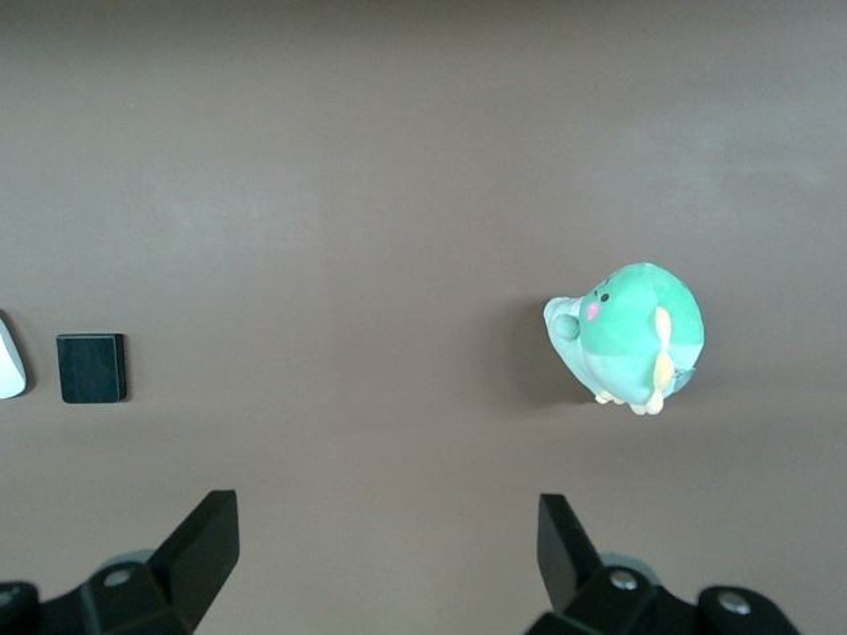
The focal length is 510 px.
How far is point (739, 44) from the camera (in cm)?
57.2
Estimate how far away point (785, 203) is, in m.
0.587
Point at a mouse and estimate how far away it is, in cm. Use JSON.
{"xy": [9, 357], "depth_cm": 61.4}
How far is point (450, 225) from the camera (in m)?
0.601
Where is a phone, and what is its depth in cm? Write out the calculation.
Pixel: (93, 365)
Edge pixels: (91, 334), (91, 402)
Apparent size = 402 − 334 = 68 px
Real size ≈ 8.4 cm
Depth = focal length × real size / apparent size = 510 × 8.4 / 68 = 63.0 cm
